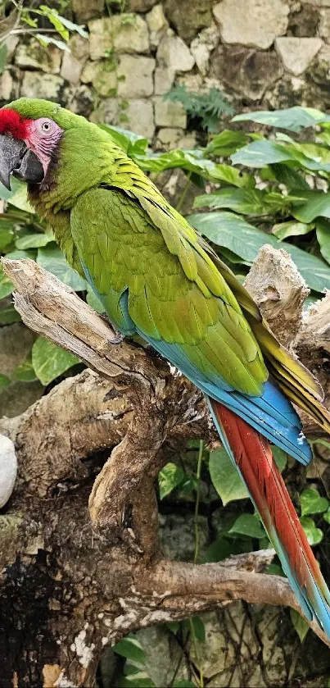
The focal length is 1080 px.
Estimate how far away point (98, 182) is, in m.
1.679
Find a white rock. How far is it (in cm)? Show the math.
Location: (118, 35)
Opposite edges: (89, 39), (147, 30)
Span in pixels = √((147 − 89)² + (39 − 30)²) = 59 px
True span ≈ 14.0 cm
Depth = focal length × true span / span in pixels = 1080 × 14.0 / 59 = 256.3 cm
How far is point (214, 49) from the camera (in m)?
2.615
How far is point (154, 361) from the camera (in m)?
1.654
